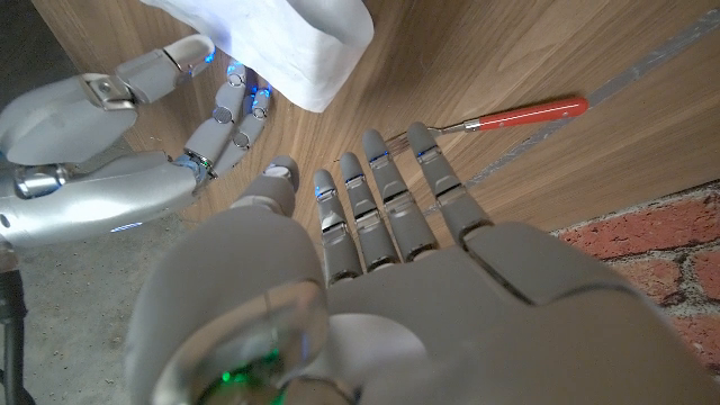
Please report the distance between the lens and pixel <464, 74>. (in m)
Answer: 0.221 m from the camera.
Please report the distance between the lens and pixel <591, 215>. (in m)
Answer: 0.429 m from the camera.
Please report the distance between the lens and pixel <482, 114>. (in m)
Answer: 0.257 m from the camera.
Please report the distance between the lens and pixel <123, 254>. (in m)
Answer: 0.719 m from the camera.
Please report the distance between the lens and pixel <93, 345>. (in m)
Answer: 0.627 m from the camera.
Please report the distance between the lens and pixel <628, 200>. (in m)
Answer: 0.380 m from the camera.
